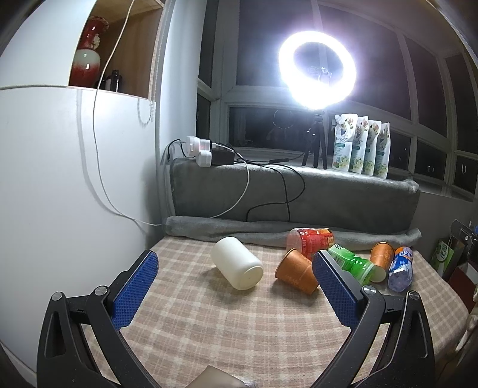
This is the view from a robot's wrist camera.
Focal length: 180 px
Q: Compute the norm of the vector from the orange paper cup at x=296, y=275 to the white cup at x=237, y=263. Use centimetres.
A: 10.9
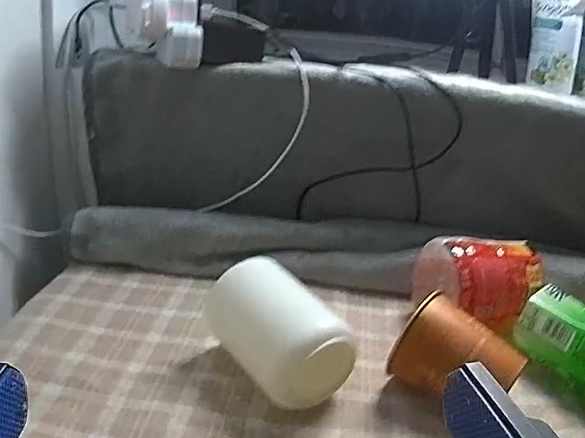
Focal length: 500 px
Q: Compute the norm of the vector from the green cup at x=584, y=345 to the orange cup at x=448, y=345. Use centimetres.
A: 11.6
